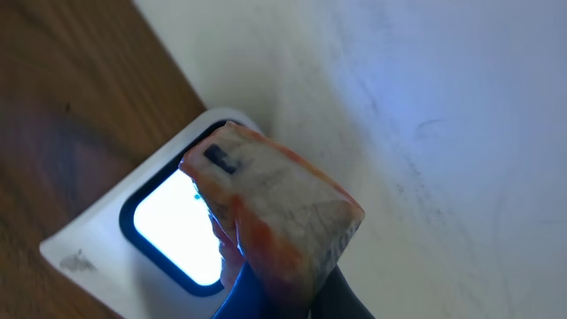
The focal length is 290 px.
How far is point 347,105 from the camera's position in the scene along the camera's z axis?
7.75 inches

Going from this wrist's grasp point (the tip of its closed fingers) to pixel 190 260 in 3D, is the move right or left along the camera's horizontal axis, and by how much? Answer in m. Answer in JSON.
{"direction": "left", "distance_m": 0.049}

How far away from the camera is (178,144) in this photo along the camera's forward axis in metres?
0.15

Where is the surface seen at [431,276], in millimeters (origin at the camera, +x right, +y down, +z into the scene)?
(128, 101, 244)

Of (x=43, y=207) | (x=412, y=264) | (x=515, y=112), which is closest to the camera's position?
(x=515, y=112)

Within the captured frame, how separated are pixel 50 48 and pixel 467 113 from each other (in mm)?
266

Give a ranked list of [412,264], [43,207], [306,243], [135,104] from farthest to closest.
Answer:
[412,264] → [135,104] → [43,207] → [306,243]

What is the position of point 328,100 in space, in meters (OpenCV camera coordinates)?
(0.033, -0.041, 0.202)

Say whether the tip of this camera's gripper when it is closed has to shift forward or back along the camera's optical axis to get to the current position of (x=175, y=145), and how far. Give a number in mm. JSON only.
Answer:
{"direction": "forward", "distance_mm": 55}

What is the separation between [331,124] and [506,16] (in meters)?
0.11

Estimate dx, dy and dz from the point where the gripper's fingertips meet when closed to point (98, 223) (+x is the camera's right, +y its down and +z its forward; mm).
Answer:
(-85, -4, 38)

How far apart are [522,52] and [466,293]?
19.3 cm

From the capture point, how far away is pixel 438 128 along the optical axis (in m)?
0.17

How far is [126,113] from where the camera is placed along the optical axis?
216mm

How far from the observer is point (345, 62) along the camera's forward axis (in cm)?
18.1

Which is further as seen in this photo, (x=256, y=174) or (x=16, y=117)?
(x=16, y=117)

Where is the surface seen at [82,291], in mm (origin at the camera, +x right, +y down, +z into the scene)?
(-122, 82, 175)

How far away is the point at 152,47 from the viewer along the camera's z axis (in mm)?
243

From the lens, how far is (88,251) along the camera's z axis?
0.14 m

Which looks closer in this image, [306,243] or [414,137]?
[306,243]

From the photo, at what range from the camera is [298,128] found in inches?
9.07

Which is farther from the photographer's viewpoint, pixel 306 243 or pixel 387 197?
pixel 387 197

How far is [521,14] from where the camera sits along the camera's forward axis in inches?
5.05

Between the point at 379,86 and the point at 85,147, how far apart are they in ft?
0.65

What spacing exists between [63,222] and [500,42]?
0.856 ft

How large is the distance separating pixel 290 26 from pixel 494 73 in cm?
11.9

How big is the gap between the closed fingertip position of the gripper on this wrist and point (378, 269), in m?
0.22
